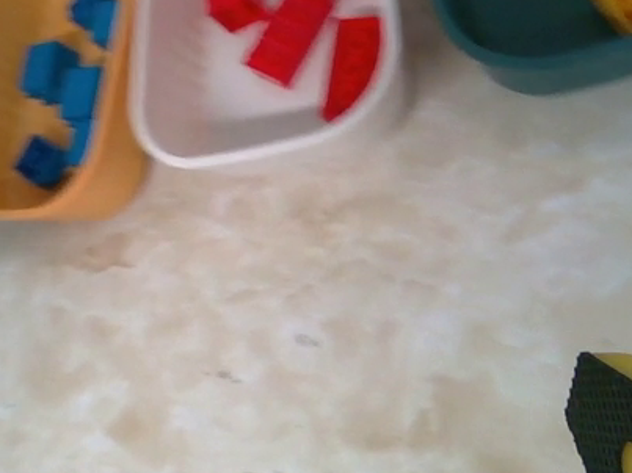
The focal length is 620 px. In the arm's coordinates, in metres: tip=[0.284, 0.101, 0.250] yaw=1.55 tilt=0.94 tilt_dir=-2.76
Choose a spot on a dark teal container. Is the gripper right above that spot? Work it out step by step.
Dark teal container: pixel (540, 39)
Going straight down, the gripper lands at: (511, 396)
Gap right in the picture ~ 0.041 m
Gap up in the picture ~ 0.180 m
Picture right, in the arm's axes = (cos(yaw), sin(yaw)) = (cos(1.55), sin(1.55)) = (0.021, 1.000)
Picture up, in the arm's axes = (-sin(yaw), cos(yaw)) = (-1.000, 0.021)
Move = gap right * picture right + gap up * picture up = 0.041 * (0.021, 1.000) + 0.180 * (-1.000, 0.021) = (-0.179, 0.045) m
New position = tip + move = (0.284, 0.101) + (-0.179, 0.045) = (0.105, 0.146) m
Length of the move = sqrt((-0.179)**2 + 0.045**2) = 0.185 m
Lined up (within 0.02 m)? 0.185 >= 0.02, so no
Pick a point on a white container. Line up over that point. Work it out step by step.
White container: pixel (204, 113)
Going straight down, the gripper lands at: (511, 396)
Gap right in the picture ~ -0.172 m
Gap up in the picture ~ 0.181 m
Picture right, in the arm's axes = (cos(yaw), sin(yaw)) = (cos(1.55), sin(1.55)) = (0.021, 1.000)
Picture up, in the arm's axes = (-sin(yaw), cos(yaw)) = (-1.000, 0.021)
Move = gap right * picture right + gap up * picture up = -0.172 * (0.021, 1.000) + 0.181 * (-1.000, 0.021) = (-0.185, -0.168) m
New position = tip + move = (0.284, 0.101) + (-0.185, -0.168) = (0.099, -0.067) m
Length of the move = sqrt((-0.185)**2 + (-0.168)**2) = 0.250 m
Lined up before the move (within 0.02 m)? 0.250 >= 0.02, so no
